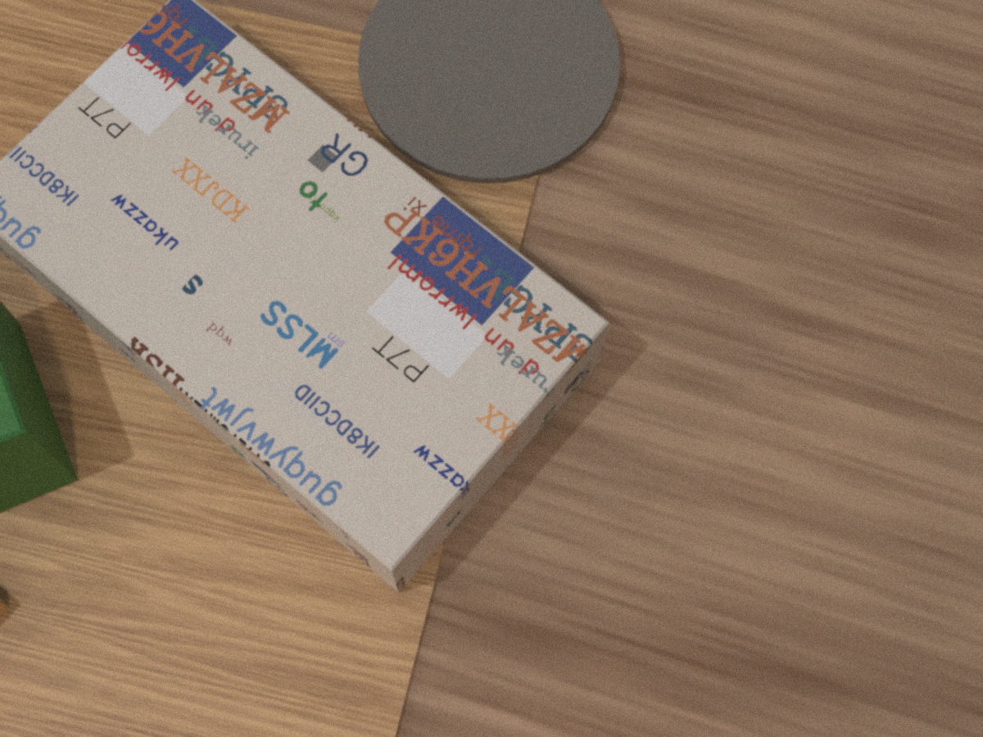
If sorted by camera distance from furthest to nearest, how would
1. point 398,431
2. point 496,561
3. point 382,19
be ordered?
point 382,19
point 496,561
point 398,431

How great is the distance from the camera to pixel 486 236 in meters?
0.448

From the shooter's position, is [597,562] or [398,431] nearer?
[398,431]

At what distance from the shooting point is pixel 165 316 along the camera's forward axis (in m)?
0.439

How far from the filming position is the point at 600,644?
0.448 meters

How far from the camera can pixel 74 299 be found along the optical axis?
17.38 inches

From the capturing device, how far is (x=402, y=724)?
0.440 metres

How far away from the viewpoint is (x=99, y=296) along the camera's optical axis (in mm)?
441

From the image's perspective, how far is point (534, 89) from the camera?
0.501m

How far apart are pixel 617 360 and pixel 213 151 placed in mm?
145

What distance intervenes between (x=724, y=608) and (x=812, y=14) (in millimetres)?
214

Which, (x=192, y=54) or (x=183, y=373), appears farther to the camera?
(x=192, y=54)

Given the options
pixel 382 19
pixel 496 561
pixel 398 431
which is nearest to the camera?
pixel 398 431

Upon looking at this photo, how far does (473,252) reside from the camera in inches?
17.57

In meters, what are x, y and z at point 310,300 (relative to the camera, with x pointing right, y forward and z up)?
(-0.055, 0.441, 0.021)

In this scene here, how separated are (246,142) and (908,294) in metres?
0.221

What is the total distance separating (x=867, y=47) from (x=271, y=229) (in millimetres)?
221

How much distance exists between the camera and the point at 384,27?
509 millimetres

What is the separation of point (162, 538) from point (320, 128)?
0.137 metres

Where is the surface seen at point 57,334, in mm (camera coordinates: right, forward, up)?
(-141, 477, 11)

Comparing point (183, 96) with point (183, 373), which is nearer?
point (183, 373)

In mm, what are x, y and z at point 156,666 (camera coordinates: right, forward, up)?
(-101, 443, -90)

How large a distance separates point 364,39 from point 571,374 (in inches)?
5.81
